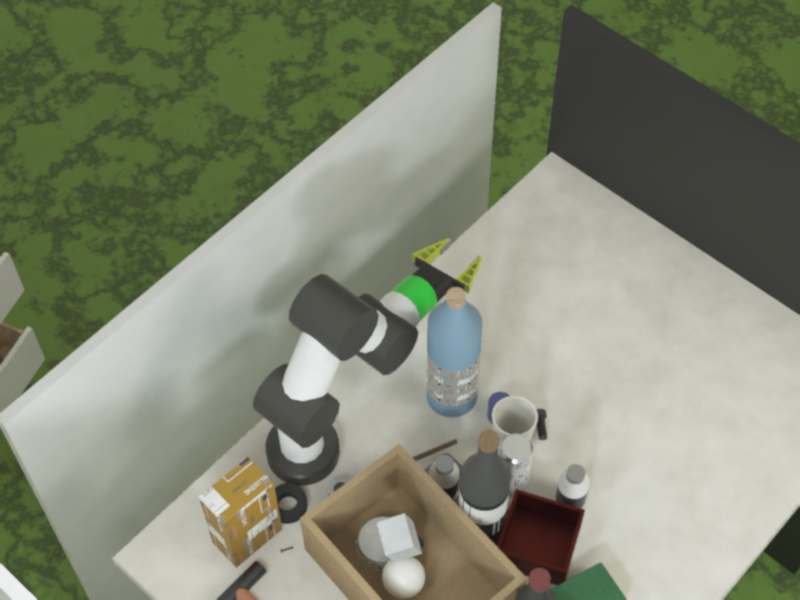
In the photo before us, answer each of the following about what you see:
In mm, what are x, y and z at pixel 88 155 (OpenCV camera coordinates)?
(-846, -393, 3820)

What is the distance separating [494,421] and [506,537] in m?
0.188

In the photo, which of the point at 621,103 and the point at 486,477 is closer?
the point at 486,477

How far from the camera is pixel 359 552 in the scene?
87.83 inches

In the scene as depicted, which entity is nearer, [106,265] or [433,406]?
[433,406]

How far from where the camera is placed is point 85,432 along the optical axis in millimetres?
2298

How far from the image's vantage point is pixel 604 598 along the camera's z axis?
7.155 ft

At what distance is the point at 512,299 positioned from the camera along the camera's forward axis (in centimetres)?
253.4

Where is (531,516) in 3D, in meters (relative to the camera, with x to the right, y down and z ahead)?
(0.215, 0.353, 2.295)

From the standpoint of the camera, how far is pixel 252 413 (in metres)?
2.752

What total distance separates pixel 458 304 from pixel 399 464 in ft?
0.949

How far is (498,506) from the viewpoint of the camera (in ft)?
7.075

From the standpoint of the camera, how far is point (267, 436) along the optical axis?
2.350 meters

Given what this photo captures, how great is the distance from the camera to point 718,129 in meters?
2.337

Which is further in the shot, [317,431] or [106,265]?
[106,265]

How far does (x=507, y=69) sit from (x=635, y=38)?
1.280 ft

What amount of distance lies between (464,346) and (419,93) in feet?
1.773
